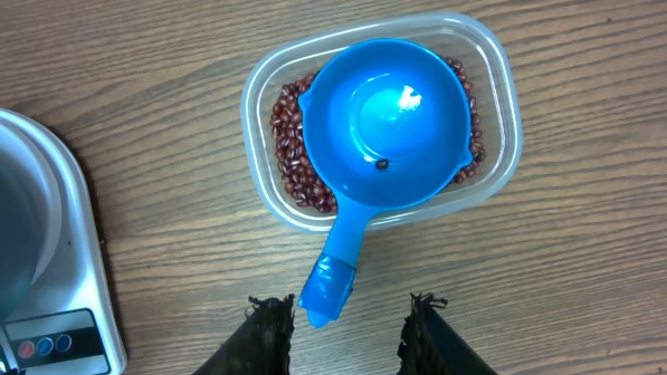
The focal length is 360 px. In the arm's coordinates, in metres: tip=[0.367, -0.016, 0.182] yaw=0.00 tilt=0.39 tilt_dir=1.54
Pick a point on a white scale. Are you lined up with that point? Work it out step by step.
White scale: pixel (60, 342)
Where the gripper would land: (352, 242)
Gap right in the picture ≈ -0.219 m
Gap up in the picture ≈ -0.093 m
Picture right, in the arm's axes = (cos(yaw), sin(yaw)) = (cos(0.00), sin(0.00)) = (1.000, 0.000)
Picture up, in the arm's axes = (-sin(yaw), cos(yaw)) = (0.000, 1.000)
Move = gap right × picture right + gap up × picture up = -0.219 × (1.000, 0.000) + (-0.093) × (0.000, 1.000) = (-0.219, -0.093) m
New position = tip + move = (0.367, -0.016) + (-0.219, -0.093) = (0.148, -0.109) m
Distance to move = √((-0.219)² + (-0.093)²) = 0.238 m
Lined up (within 0.02 m)? 0.238 ≥ 0.02, so no
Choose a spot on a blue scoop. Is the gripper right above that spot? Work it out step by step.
Blue scoop: pixel (383, 103)
Where the gripper would land: (352, 242)
Gap right in the picture ≈ 0.018 m
Gap up in the picture ≈ 0.079 m
Picture right, in the arm's axes = (cos(yaw), sin(yaw)) = (cos(0.00), sin(0.00)) = (1.000, 0.000)
Picture up, in the arm's axes = (-sin(yaw), cos(yaw)) = (0.000, 1.000)
Move = gap right × picture right + gap up × picture up = 0.018 × (1.000, 0.000) + 0.079 × (0.000, 1.000) = (0.018, 0.079) m
New position = tip + move = (0.367, -0.016) + (0.018, 0.079) = (0.385, 0.063) m
Distance to move = √(0.018² + 0.079²) = 0.081 m
Lined up (within 0.02 m)? 0.081 ≥ 0.02, so no
